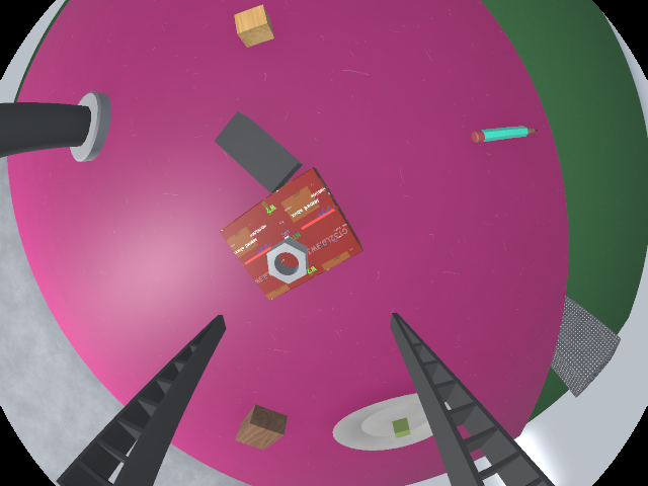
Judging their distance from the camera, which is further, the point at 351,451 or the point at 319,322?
the point at 351,451

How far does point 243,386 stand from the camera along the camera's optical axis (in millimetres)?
249

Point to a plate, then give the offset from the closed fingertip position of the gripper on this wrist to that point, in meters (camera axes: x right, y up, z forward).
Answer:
(382,423), offset (0.102, -0.239, 0.148)

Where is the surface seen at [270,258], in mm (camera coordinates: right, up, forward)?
(-35, -10, 146)

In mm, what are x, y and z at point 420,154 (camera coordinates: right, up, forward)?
(77, 71, 159)

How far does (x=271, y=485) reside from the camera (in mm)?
487

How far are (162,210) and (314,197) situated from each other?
0.155 meters

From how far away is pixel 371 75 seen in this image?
0.141 m

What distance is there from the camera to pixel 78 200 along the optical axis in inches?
7.02

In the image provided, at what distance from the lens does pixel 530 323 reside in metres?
0.209

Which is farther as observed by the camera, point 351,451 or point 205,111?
point 351,451

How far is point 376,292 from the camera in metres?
0.196

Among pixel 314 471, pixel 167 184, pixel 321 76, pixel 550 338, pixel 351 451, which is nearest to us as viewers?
pixel 321 76

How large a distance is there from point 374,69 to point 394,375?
315 millimetres

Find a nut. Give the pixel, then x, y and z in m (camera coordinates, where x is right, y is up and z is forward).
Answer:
(286, 270), at (-0.027, -0.020, 0.156)

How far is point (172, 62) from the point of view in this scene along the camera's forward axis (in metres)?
0.134

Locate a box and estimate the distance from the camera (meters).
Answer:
[296, 221], 0.152 meters

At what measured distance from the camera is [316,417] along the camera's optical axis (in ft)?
0.876

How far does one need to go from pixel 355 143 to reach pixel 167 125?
174mm

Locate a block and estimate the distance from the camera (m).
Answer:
(257, 152), 0.140 m

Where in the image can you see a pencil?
(500,134)

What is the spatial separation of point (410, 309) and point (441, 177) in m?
0.125

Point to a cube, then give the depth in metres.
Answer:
(401, 427), 0.247 metres
